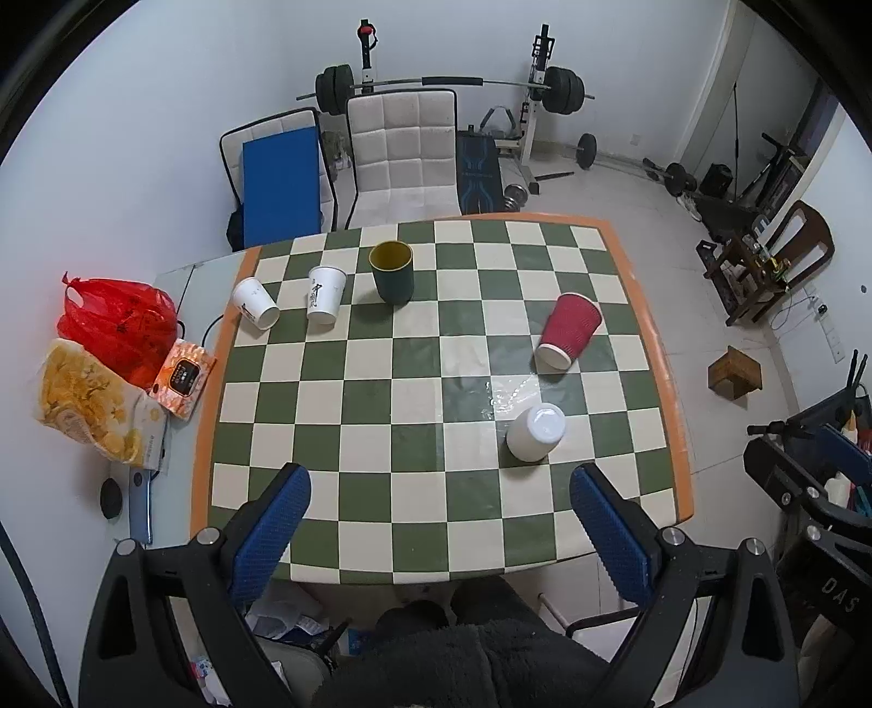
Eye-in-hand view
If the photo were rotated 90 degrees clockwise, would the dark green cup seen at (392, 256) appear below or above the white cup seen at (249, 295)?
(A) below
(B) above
(A) below
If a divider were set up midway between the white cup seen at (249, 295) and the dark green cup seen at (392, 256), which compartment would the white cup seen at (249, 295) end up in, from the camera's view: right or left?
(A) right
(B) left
(B) left
